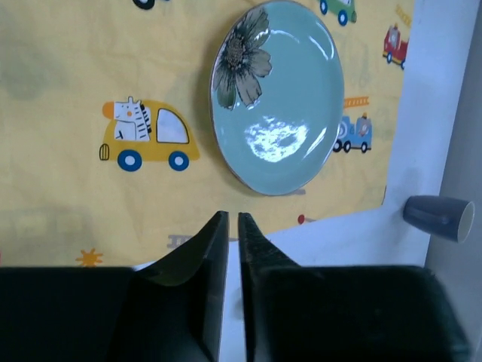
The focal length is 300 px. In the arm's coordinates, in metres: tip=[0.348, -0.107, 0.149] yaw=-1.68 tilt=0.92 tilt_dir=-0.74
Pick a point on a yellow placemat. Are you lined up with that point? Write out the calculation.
Yellow placemat: at (74, 56)
Spot straight below the gripper: (142, 181)
Error right in the image ≈ -0.044 m
Error up in the image ≈ 0.095 m
Image right, in the arm's axes = (cos(yaw), sin(yaw)) = (cos(-1.68), sin(-1.68)) = (-0.109, -0.994)
Image up, in the arm's axes = (-sin(yaw), cos(yaw)) = (0.994, -0.109)
Move = error right * image right + error up * image up = -0.044 * (-0.109, -0.994) + 0.095 * (0.994, -0.109) = (0.099, 0.033) m
New position = tip + move = (0.348, -0.107) + (0.099, 0.033) = (0.447, -0.074) m
Length of the move = sqrt(0.099^2 + 0.033^2) = 0.104 m
Lined up (within 0.02 m)? 0.104 >= 0.02, so no
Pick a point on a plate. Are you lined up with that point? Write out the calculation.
Plate: at (276, 75)
Spot straight below the gripper: (142, 181)
Error right in the image ≈ 0.148 m
Error up in the image ≈ 0.099 m
Image right, in the arm's axes = (cos(yaw), sin(yaw)) = (cos(-1.68), sin(-1.68)) = (-0.109, -0.994)
Image up, in the arm's axes = (-sin(yaw), cos(yaw)) = (0.994, -0.109)
Move = error right * image right + error up * image up = 0.148 * (-0.109, -0.994) + 0.099 * (0.994, -0.109) = (0.082, -0.158) m
New position = tip + move = (0.348, -0.107) + (0.082, -0.158) = (0.430, -0.265) m
Length of the move = sqrt(0.082^2 + (-0.158)^2) = 0.178 m
Lined up (within 0.02 m)? 0.178 >= 0.02, so no
